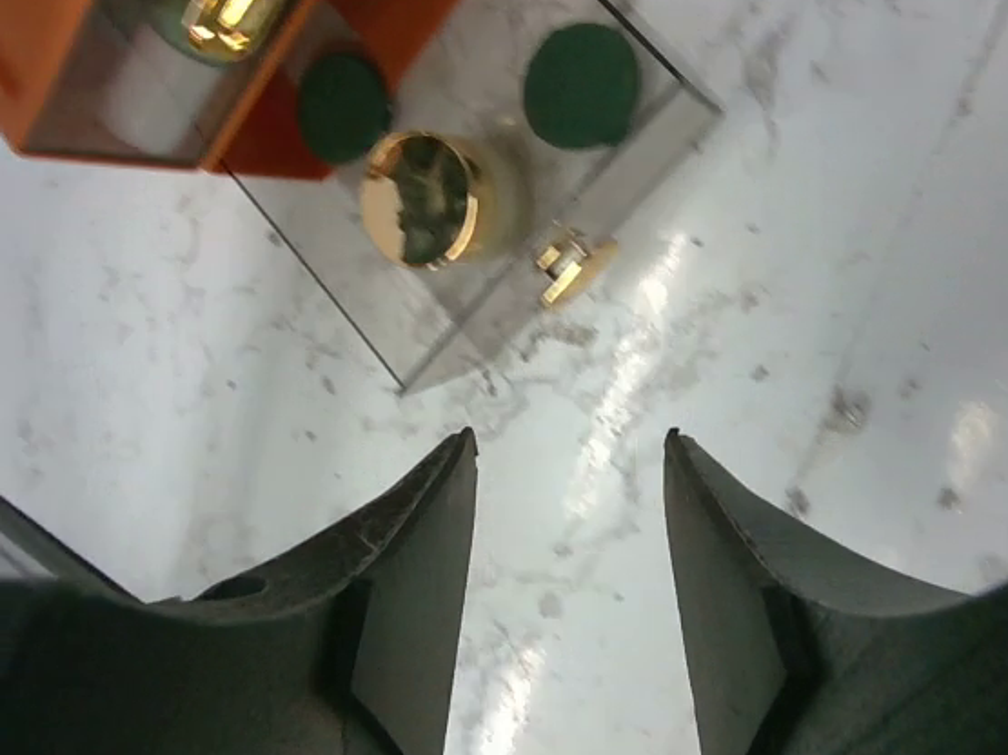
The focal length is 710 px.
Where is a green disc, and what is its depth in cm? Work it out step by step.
Pixel: (583, 78)
Endpoints: (582, 24), (582, 147)
Span in pixels = 147 − 24 = 123 px
Actual span ≈ 5.0 cm
Depth = focal length × actual span ÷ span in pixels = 710 × 5.0 ÷ 123 = 28.9 cm
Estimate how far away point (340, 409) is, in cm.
38.6
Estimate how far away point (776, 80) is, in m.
0.273
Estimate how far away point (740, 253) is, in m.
0.288
